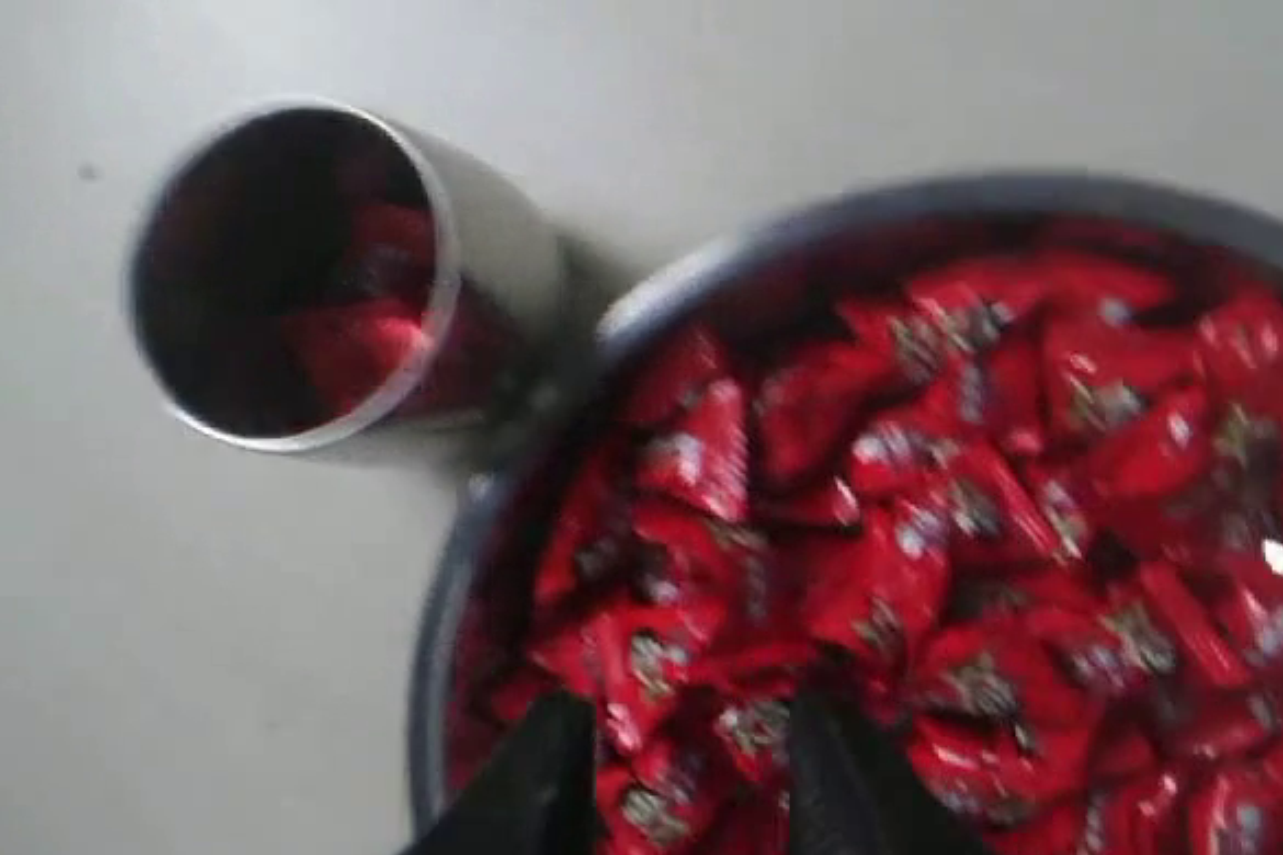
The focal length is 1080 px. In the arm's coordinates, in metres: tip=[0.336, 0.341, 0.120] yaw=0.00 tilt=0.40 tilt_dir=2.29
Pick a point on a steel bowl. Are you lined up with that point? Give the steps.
Steel bowl: at (762, 279)
Going straight down, the gripper lands at: (825, 607)
Gap right in the image ≈ -0.015 m
Gap up in the image ≈ 0.067 m
Image right, in the arm's axes = (cos(yaw), sin(yaw)) = (cos(0.00), sin(0.00)) = (1.000, 0.000)
Image up, in the arm's axes = (-sin(yaw), cos(yaw)) = (0.000, 1.000)
Move = gap right × image right + gap up × image up = -0.015 × (1.000, 0.000) + 0.067 × (0.000, 1.000) = (-0.015, 0.067) m
Goal = tip + move = (0.336, 0.341) + (-0.015, 0.067) = (0.321, 0.408) m
Distance to move = √((-0.015)² + 0.067²) = 0.069 m
Lined up (within 0.02 m)? 0.069 ≥ 0.02, so no
